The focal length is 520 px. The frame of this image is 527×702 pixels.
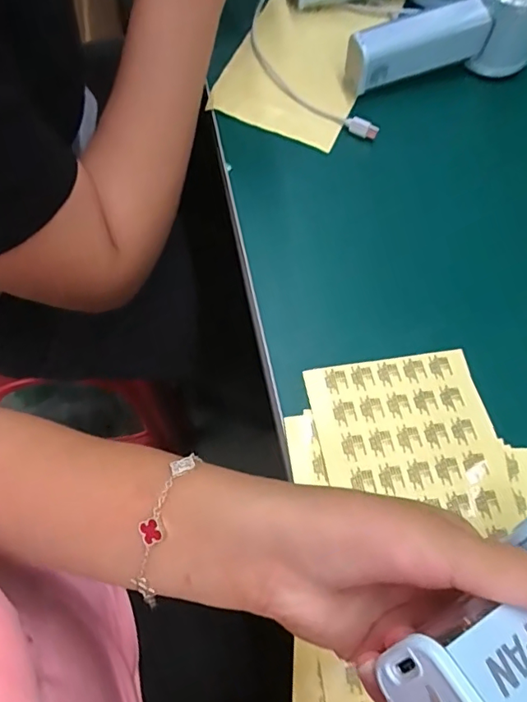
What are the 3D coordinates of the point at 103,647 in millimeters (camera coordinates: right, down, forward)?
(-109, 202, 333)

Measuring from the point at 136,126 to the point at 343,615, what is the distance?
0.331 metres

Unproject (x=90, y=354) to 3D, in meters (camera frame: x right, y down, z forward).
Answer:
(-0.180, 0.005, 0.535)

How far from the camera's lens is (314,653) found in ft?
0.850

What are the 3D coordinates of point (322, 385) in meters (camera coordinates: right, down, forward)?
(0.037, 0.022, 0.326)

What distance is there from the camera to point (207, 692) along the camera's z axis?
1.182 ft

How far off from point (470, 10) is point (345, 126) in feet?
0.382

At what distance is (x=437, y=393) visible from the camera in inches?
12.90

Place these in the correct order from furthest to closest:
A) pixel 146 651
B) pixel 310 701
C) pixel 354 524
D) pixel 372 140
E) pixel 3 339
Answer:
1. pixel 3 339
2. pixel 372 140
3. pixel 146 651
4. pixel 310 701
5. pixel 354 524

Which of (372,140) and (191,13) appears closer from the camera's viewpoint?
(191,13)

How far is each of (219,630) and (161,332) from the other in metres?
0.298

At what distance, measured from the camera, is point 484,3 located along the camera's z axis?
0.409 meters

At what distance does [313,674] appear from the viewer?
0.255m

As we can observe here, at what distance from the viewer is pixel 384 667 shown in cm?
15.6

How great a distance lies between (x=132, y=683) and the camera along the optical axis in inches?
13.42

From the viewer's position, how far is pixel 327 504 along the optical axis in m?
0.185

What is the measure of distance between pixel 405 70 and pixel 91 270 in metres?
0.282

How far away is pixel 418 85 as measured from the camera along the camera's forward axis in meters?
0.432

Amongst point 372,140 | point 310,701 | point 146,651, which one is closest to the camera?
point 310,701

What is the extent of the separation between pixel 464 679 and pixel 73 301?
0.337m

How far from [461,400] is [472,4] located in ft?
0.959

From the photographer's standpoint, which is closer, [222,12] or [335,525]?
[335,525]

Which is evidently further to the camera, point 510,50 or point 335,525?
point 510,50
